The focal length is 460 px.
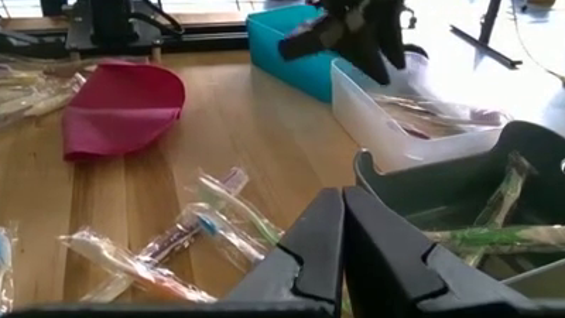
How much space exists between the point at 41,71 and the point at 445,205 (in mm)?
503

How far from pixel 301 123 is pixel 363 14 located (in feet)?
0.55

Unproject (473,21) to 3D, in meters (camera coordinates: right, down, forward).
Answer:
(1.525, -1.089, 3.499)

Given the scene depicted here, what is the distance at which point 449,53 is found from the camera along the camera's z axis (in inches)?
118.69

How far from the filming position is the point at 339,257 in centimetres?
7.2

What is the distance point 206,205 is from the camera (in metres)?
0.38

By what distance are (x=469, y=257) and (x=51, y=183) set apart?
0.36m

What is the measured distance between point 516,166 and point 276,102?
0.29m

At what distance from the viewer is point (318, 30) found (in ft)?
1.21

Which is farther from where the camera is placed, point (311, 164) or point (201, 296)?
point (311, 164)

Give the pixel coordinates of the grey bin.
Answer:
[564, 252]

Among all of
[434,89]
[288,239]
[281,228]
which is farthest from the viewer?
[434,89]

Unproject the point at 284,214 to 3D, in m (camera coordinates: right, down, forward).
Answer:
(0.003, 0.047, 0.405)

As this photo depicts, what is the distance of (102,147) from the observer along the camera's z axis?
437mm

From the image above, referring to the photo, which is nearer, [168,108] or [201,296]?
[201,296]

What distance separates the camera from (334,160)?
1.563 feet

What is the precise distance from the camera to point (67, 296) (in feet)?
1.06

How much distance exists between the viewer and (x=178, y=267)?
34.8 cm
